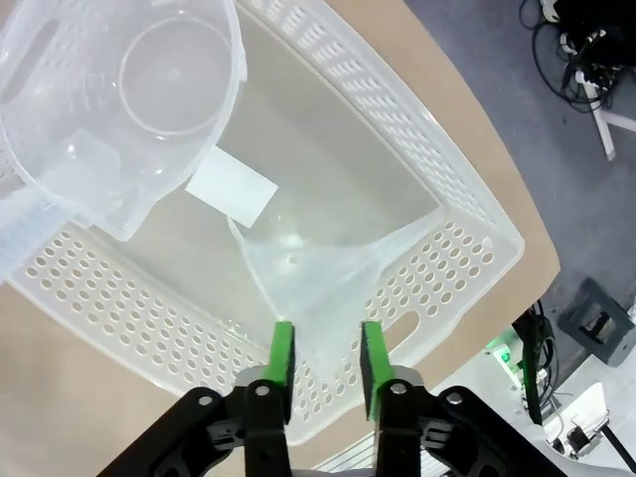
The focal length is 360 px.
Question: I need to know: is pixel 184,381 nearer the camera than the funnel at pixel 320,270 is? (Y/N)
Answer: Y

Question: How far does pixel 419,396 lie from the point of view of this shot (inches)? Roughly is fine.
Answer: 4 inches

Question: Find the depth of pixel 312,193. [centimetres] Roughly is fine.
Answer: 24 centimetres

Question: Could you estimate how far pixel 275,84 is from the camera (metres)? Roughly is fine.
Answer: 0.20 metres

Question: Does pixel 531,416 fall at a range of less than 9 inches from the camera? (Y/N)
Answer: N

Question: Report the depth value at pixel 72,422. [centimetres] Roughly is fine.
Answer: 30 centimetres

